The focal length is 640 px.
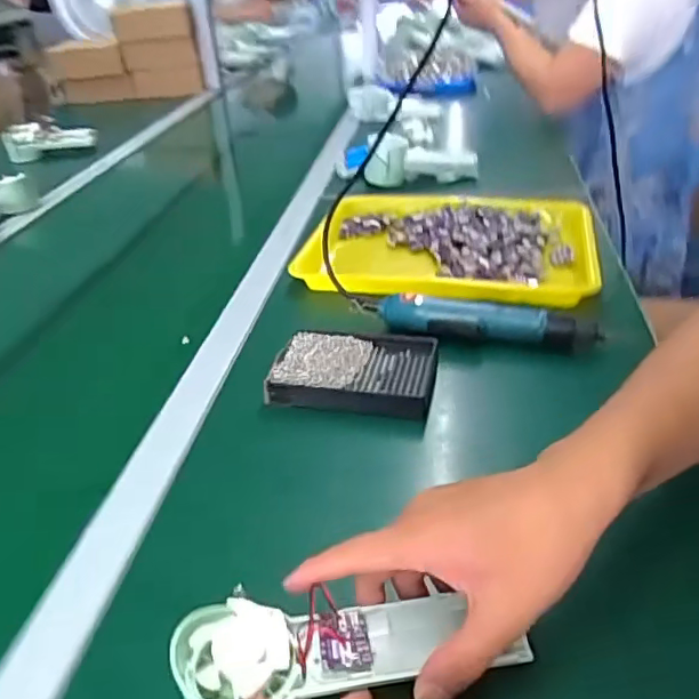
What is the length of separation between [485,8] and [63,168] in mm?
1010

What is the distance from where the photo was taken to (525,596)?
0.30 meters

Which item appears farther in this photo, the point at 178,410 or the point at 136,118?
the point at 136,118

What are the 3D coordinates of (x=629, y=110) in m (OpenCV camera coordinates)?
(0.503, -0.430, 1.147)

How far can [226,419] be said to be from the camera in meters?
0.54

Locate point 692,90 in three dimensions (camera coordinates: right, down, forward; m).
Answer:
(0.628, -0.473, 1.170)

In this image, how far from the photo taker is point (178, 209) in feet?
3.49

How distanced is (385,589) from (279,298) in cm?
40.3

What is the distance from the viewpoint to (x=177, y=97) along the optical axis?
1.77 meters

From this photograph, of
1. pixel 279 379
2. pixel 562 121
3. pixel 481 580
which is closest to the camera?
pixel 481 580

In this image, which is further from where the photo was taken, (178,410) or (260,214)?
(260,214)

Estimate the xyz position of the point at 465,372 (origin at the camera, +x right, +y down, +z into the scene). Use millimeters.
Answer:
(107, 22, 591)

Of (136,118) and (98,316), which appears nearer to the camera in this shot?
(98,316)

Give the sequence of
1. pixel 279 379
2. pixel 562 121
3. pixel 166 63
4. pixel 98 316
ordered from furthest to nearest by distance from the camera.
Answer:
pixel 166 63
pixel 562 121
pixel 98 316
pixel 279 379

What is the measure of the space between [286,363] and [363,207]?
0.36 m

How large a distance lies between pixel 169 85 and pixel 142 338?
3.665ft

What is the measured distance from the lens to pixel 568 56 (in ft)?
4.20

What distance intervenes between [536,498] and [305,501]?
9.99 inches

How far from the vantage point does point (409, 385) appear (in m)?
0.54

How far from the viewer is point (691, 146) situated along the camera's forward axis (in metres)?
1.22

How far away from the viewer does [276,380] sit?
1.802 feet

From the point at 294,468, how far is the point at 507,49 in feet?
4.65

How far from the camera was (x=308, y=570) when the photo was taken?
33.9cm
